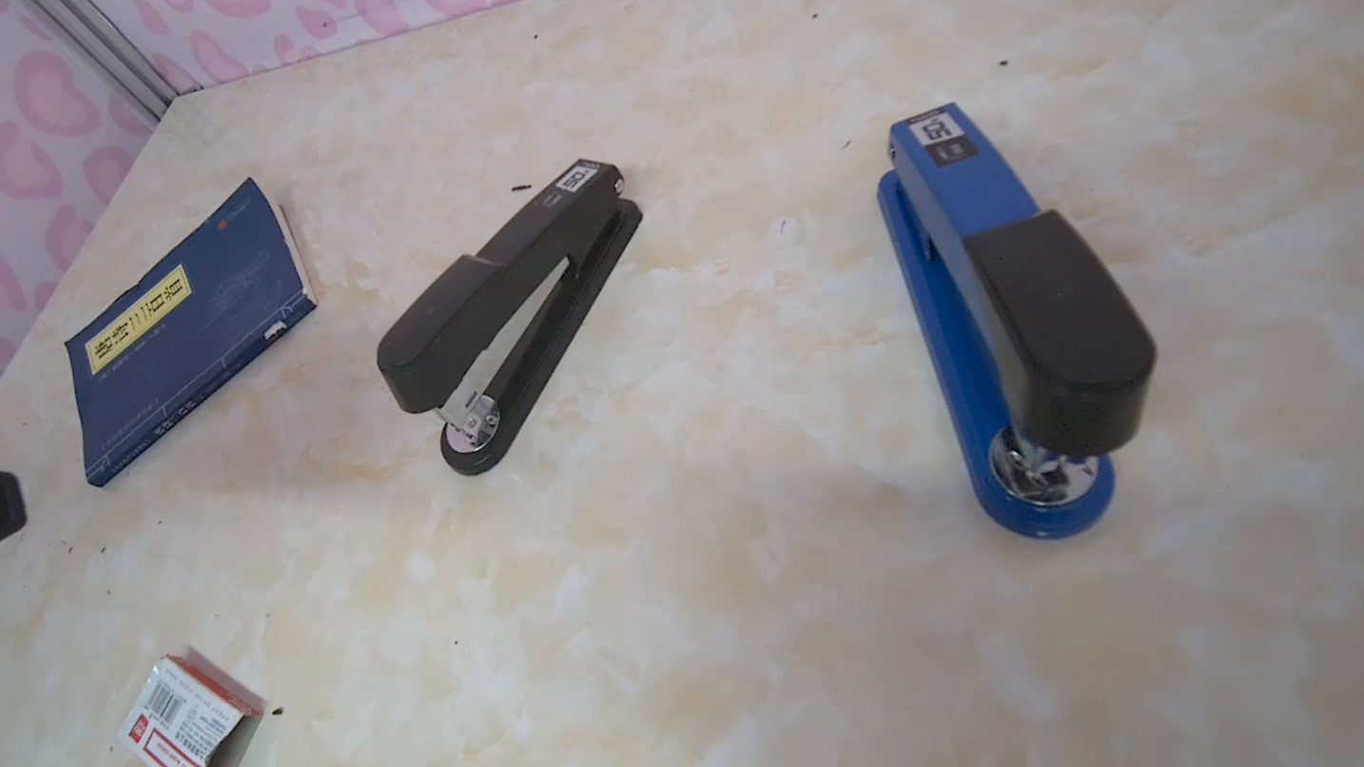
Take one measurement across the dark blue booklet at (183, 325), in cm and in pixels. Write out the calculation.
Actual span ≈ 18.7 cm
Edge pixels: (78, 415), (289, 237)
Span in pixels = √((289 − 78)² + (415 − 237)²) = 276 px
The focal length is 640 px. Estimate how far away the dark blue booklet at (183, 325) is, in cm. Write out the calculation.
Depth = focal length × actual span / span in pixels = 640 × 18.7 / 276 = 43.4 cm
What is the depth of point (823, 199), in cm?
28.7
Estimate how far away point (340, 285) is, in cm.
40.6
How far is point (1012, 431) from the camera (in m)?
0.208
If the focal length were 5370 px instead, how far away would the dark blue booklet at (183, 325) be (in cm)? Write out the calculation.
Depth = focal length × actual span / span in pixels = 5370 × 18.7 / 276 = 363.8 cm
